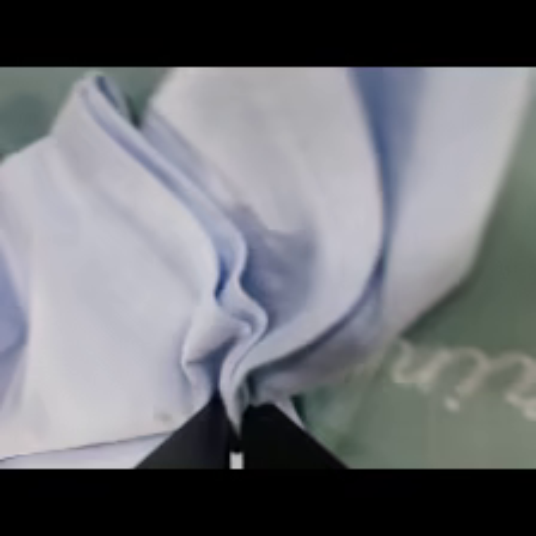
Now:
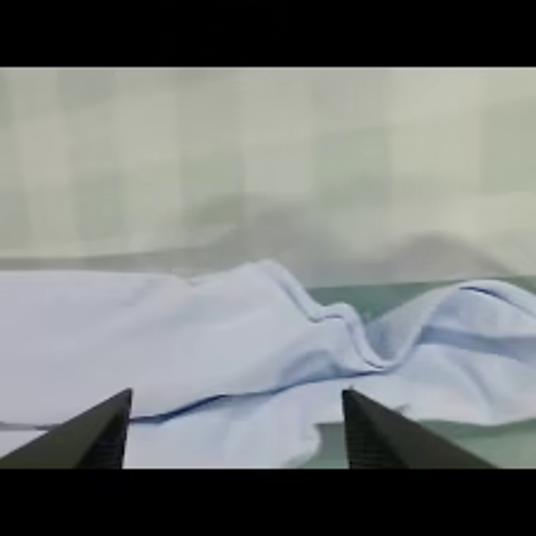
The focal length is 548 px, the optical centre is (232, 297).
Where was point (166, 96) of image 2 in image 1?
out of view
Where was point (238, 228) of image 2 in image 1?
out of view
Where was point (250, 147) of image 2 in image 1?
out of view
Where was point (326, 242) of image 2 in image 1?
out of view
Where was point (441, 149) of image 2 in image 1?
out of view
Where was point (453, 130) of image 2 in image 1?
out of view
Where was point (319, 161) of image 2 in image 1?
out of view
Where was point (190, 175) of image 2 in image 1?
out of view
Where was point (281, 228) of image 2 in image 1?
out of view
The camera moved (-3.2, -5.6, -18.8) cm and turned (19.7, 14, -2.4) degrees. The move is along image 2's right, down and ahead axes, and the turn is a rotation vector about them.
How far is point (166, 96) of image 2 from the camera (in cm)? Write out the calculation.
Match in image 1: out of view, so can't triangulate
Depth ≈ 31.4 cm
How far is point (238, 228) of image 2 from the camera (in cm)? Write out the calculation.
Match in image 1: out of view, so can't triangulate
Depth ≈ 31.5 cm
